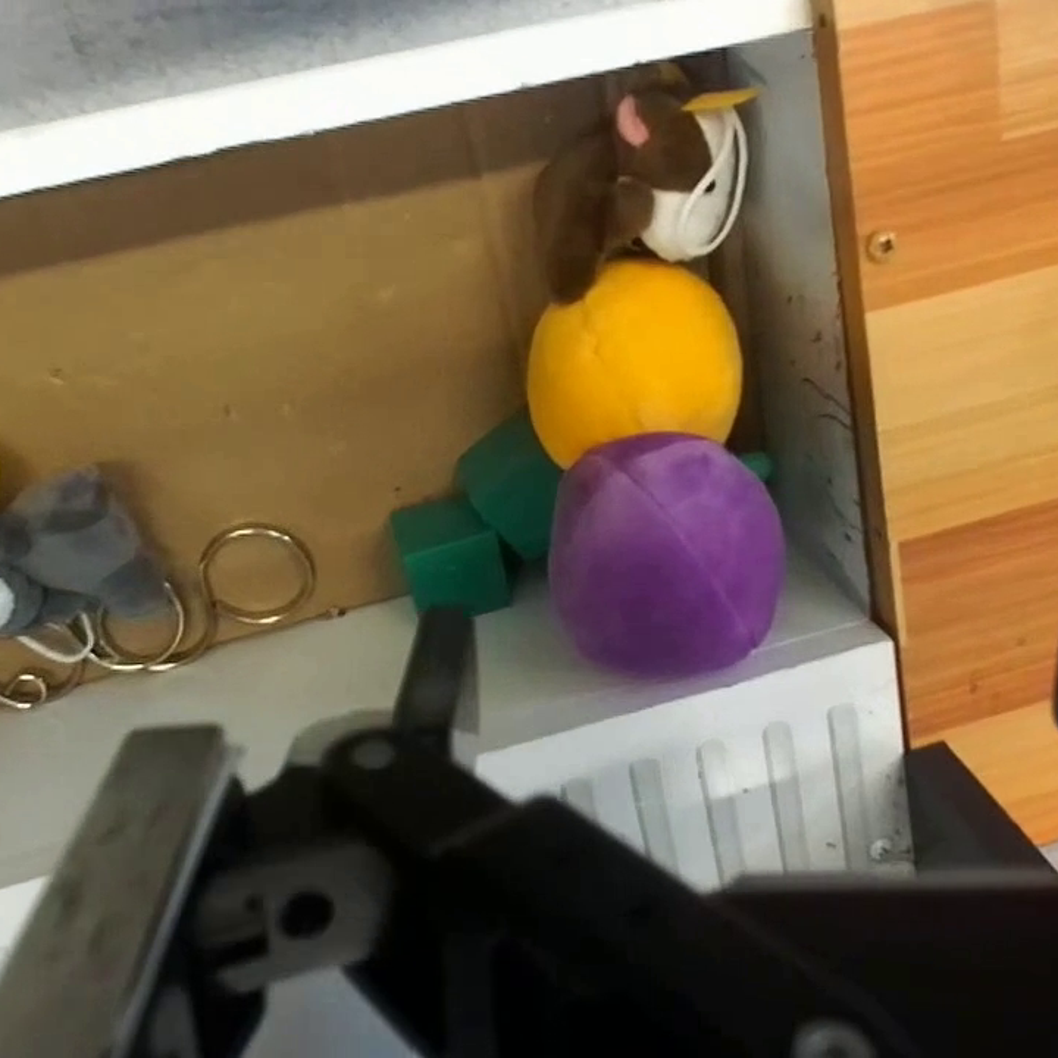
10 cm wide hole, the purple plush toy pass or not
(Y/N)
Y
